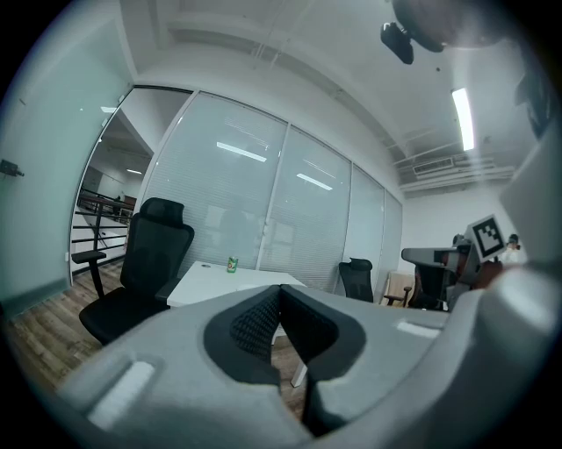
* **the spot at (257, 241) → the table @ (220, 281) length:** 0.54 metres
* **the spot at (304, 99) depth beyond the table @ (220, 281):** 0.83 metres
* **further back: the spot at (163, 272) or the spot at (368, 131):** the spot at (368, 131)
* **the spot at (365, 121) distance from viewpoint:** 2.08 metres
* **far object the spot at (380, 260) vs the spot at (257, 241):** the spot at (380, 260)
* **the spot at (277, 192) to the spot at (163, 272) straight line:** 1.14 metres
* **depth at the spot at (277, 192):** 1.27 metres
